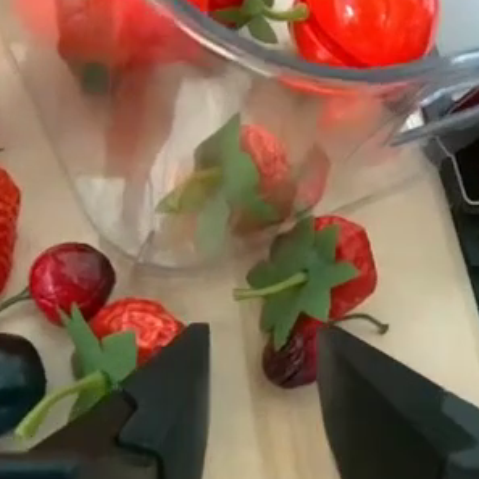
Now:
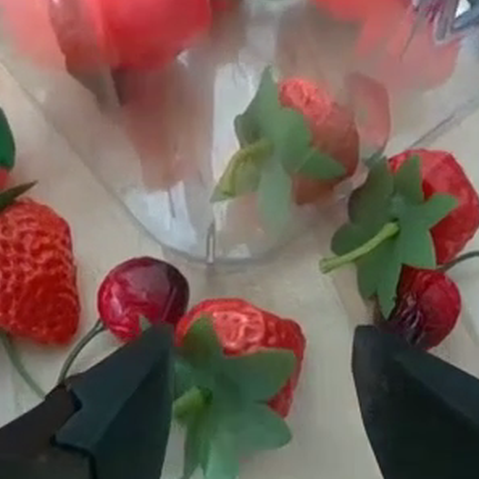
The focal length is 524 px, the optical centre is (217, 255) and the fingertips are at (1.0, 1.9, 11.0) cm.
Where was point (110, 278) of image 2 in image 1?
[48, 254]
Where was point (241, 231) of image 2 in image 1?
[174, 242]
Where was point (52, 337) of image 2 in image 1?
out of view
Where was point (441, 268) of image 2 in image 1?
[331, 321]
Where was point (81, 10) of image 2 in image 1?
[93, 5]
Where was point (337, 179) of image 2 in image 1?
[269, 223]
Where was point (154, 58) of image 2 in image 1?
[142, 64]
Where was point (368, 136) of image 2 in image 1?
[304, 194]
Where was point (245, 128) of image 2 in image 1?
[204, 155]
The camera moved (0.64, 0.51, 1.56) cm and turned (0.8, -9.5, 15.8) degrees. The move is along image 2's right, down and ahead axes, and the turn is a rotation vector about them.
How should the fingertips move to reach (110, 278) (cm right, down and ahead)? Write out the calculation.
In image 1: (48, 254)
Lens distortion: small
Without the rotation = (48, 254) rotated by (-0.8, 9.5, -15.8) degrees = (146, 294)
Shift in x = 146 - 110 = 36 px
Pixels from centre = 146 - 217 = -71 px
Depth = (focal length * move right - pixels from centre * move ahead) / shift = (524 * 0.64 - (-71) * 1.56) / 36 = (335.36 - (-110.76)) / 36 = 446.12 / 36 = 12.4 cm
Right of the camera = (x - centre x) * depth / focal length = (110 - 217) * 12.4 / 524 = -2.5 cm
Down from the camera = (y - centre y) * depth / focal length = (278 - 255) * 12.4 / 524 = 0.5 cm
From the fingertips = (right, down, depth) - fingertips = (-2.5, 0.5, 12.4) - (1.0, 1.9, 11.0) = (-3.5, -1.4, 1.4) cm
Would the fingertips close on that exact spot? no
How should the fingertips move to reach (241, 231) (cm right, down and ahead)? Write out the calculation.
In image 1: (174, 242)
Lens distortion: small
Without the rotation = (174, 242) rotated by (-0.8, 9.5, -15.8) degrees = (259, 250)
Shift in y = 250 - 231 = 19 px
Pixels from centre = 250 - 255 = -5 px
Depth = (focal length * move down - pixels from centre * move ahead) / shift = (524 * 0.51 - (-5) * 1.56) / 19 = (267.24 - (-7.8)) / 19 = 275.04 / 19 = 14.5 cm
Right of the camera = (x - centre x) * depth / focal length = (241 - 217) * 14.5 / 524 = 0.7 cm
Down from the camera = (y - centre y) * depth / focal length = (231 - 255) * 14.5 / 524 = -0.7 cm
From the fingertips = (right, down, depth) - fingertips = (0.7, -0.7, 14.5) - (1.0, 1.9, 11.0) = (-0.3, -2.6, 3.5) cm
Would the fingertips close on that exact spot? no
